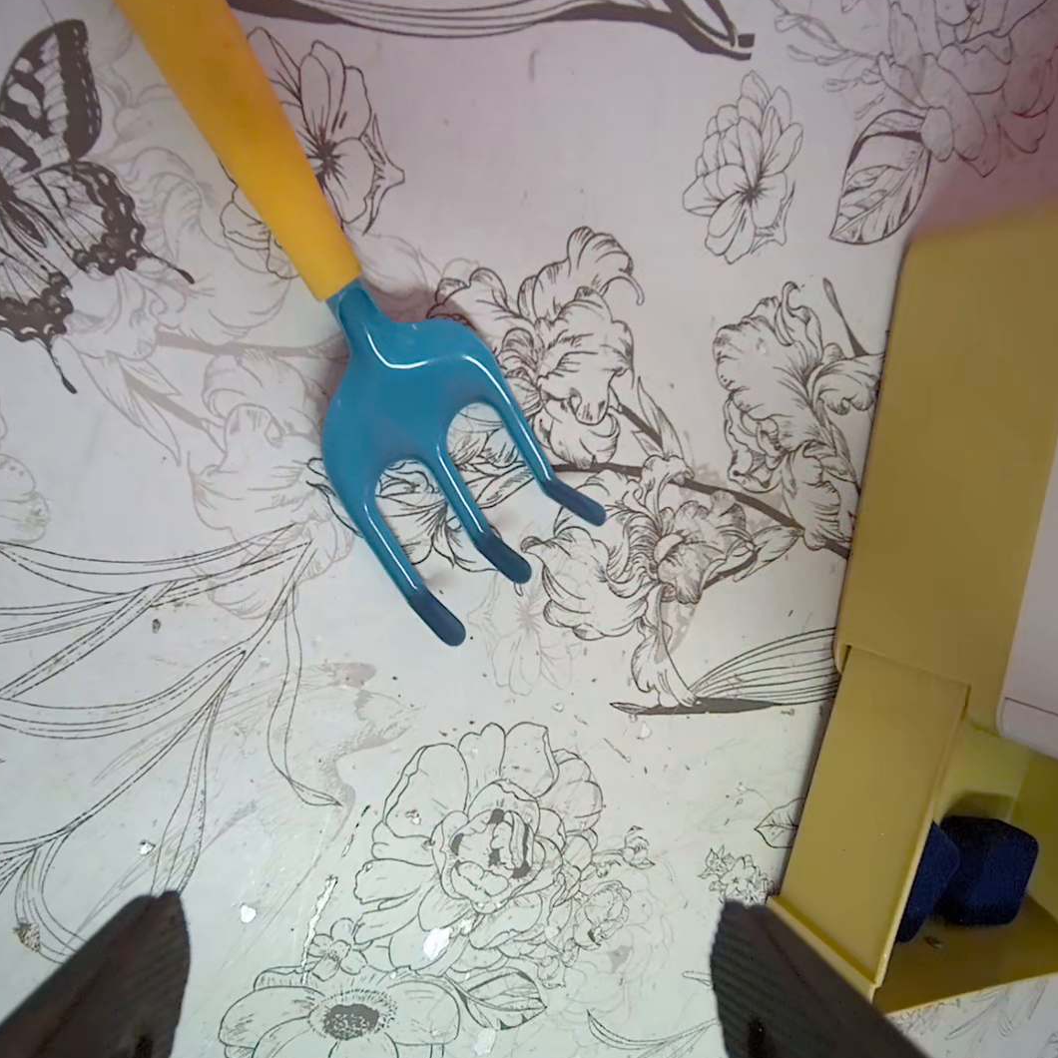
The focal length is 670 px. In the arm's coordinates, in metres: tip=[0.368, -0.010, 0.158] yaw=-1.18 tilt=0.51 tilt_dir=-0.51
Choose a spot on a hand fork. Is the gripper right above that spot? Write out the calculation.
Hand fork: at (422, 367)
Where the gripper would land: (281, 647)
Error right in the image: about 0.047 m
Error up in the image: about 0.088 m
Image right, in the arm's axes = (cos(yaw), sin(yaw)) = (cos(-1.18), sin(-1.18)) = (0.381, -0.925)
Image up, in the arm's axes = (-sin(yaw), cos(yaw)) = (0.925, 0.381)
Move = error right * image right + error up * image up = 0.047 * (0.381, -0.925) + 0.088 * (0.925, 0.381) = (0.099, -0.010) m
Goal = tip + move = (0.368, -0.010) + (0.099, -0.010) = (0.467, -0.020) m
Length of the move = sqrt(0.099^2 + (-0.010)^2) = 0.100 m
Lined up (within 0.02 m)? 0.100 >= 0.02, so no
